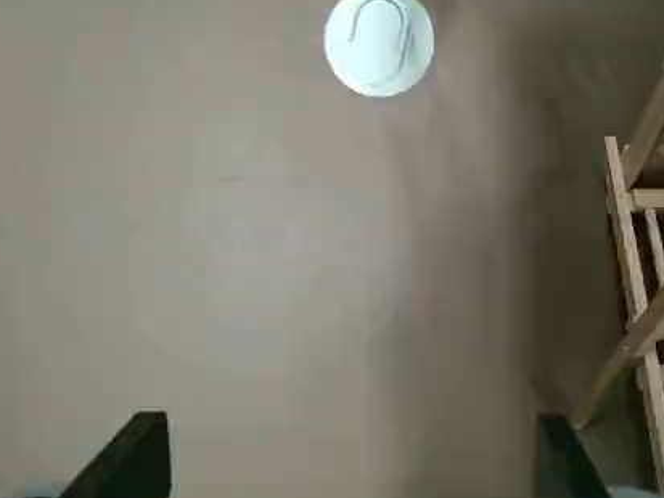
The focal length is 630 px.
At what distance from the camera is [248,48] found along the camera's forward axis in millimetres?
562

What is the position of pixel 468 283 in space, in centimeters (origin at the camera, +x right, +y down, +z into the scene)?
(13.4, 3.4, 60.3)

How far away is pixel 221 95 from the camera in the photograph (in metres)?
0.576

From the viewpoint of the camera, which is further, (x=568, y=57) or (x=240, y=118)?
(x=240, y=118)

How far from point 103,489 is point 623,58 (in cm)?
55.0

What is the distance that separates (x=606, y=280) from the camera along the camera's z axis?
1.921 ft

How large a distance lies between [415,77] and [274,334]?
36.8cm

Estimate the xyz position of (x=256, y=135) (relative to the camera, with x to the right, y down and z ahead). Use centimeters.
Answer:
(-6.9, -10.5, 58.4)

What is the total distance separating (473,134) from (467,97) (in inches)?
1.34

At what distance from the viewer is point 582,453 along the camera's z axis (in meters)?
0.120

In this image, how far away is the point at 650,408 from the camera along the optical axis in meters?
0.442

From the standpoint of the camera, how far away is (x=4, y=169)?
24.43 inches

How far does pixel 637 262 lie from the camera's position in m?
0.482

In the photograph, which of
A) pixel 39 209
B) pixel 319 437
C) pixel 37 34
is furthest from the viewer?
pixel 319 437

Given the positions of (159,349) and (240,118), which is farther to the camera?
(159,349)

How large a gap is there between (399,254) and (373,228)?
0.036m

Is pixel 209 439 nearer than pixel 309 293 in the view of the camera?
No

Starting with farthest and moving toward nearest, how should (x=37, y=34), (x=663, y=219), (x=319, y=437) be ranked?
1. (x=319, y=437)
2. (x=37, y=34)
3. (x=663, y=219)

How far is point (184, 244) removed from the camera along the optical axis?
62.3 cm

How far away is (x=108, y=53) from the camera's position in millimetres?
577

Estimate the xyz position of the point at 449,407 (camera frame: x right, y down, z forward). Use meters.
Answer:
(0.122, 0.164, 0.644)

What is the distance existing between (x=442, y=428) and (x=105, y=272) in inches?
14.86

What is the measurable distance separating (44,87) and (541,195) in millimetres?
472
